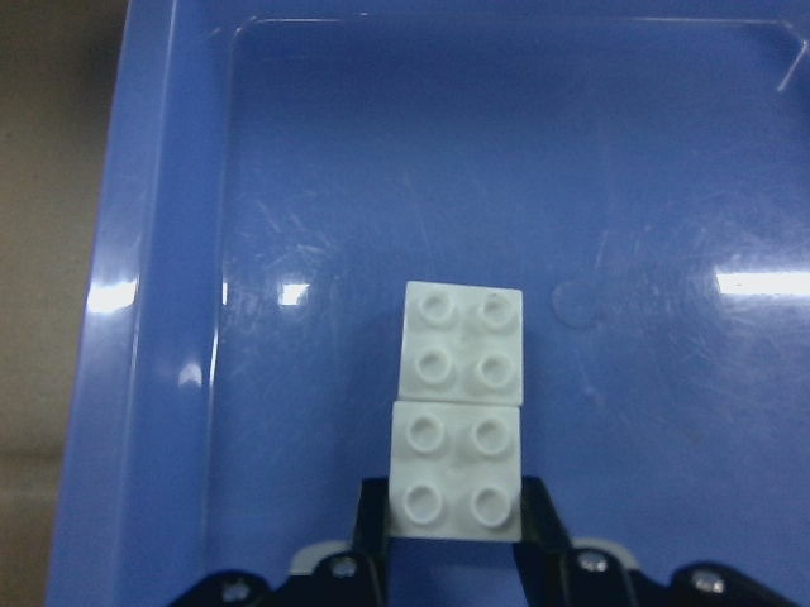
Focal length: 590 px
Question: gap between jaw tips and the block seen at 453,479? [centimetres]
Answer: 2.6

